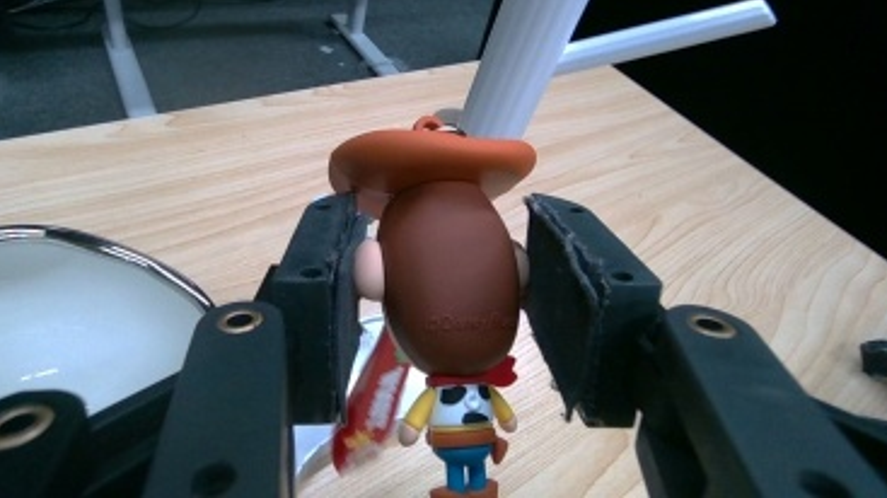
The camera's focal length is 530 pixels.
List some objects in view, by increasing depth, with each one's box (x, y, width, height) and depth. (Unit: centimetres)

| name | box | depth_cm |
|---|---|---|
| black plastic part | [143, 302, 149, 196] | 6.2 |
| black plastic part | [256, 193, 114, 230] | 8.9 |
| black plastic part | [524, 193, 138, 235] | 9.1 |

